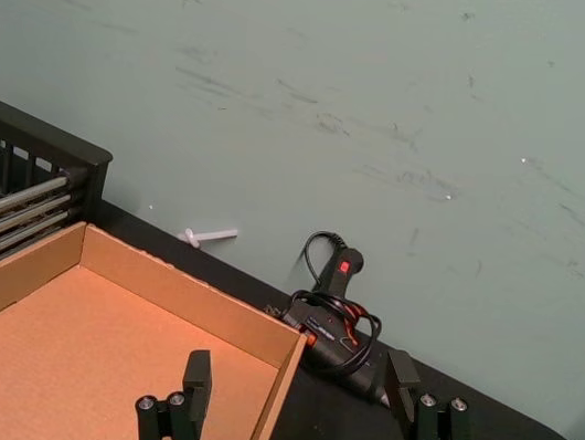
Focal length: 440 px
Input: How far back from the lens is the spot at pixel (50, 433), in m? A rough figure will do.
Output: 0.23 m
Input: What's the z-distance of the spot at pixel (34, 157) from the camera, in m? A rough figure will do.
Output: 0.35 m
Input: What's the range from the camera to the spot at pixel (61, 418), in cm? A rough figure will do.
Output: 24 cm
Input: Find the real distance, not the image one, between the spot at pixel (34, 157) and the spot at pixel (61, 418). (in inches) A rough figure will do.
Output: 8 in
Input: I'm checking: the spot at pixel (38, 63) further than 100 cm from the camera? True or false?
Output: false
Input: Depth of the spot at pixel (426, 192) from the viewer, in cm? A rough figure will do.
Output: 37 cm
